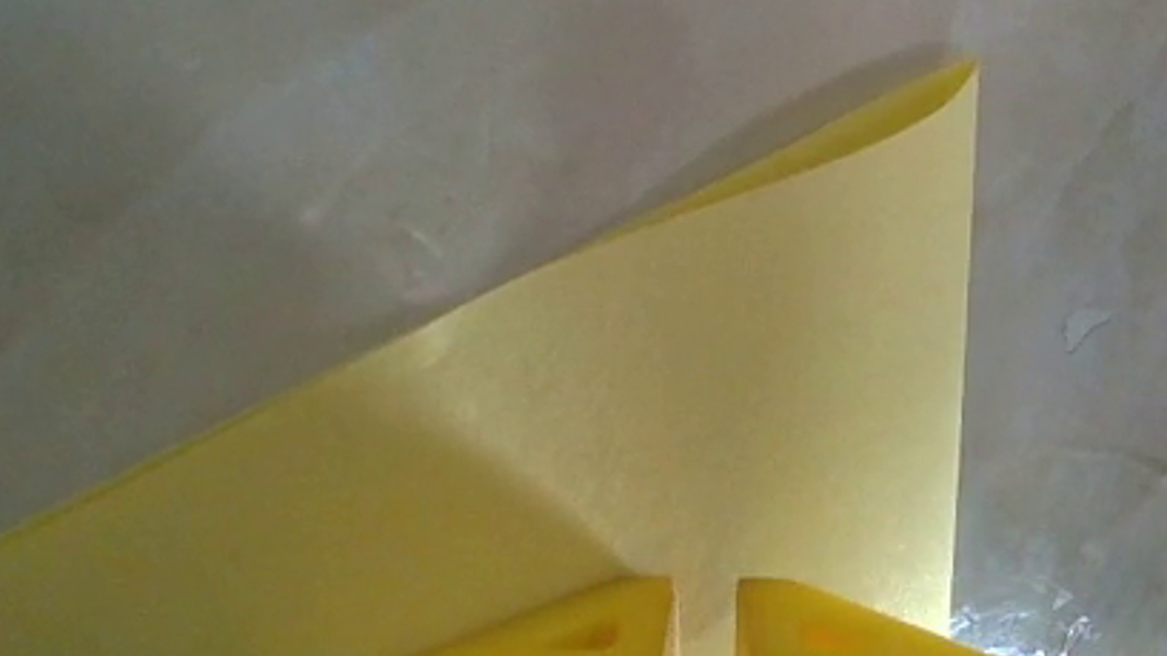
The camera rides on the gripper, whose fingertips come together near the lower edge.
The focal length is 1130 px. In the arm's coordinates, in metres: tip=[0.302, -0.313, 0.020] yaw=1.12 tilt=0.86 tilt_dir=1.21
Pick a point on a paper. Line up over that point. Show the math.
Paper: at (711, 397)
Going straight down, the gripper lands at: (664, 606)
Gap right in the picture: about 0.004 m
Gap up in the picture: about 0.019 m
Picture right, in the arm's axes = (cos(yaw), sin(yaw)) = (cos(1.12), sin(1.12)) = (0.436, 0.900)
Picture up, in the arm's axes = (-sin(yaw), cos(yaw)) = (-0.900, 0.436)
Move = gap right * picture right + gap up * picture up = 0.004 * (0.436, 0.900) + 0.019 * (-0.900, 0.436) = (-0.015, 0.012) m
Target = tip + move = (0.302, -0.313) + (-0.015, 0.012) = (0.287, -0.301) m
Length of the move = sqrt((-0.015)^2 + 0.012^2) = 0.019 m
Lined up before the move (within 0.02 m)? 0.019 < 0.02, so yes
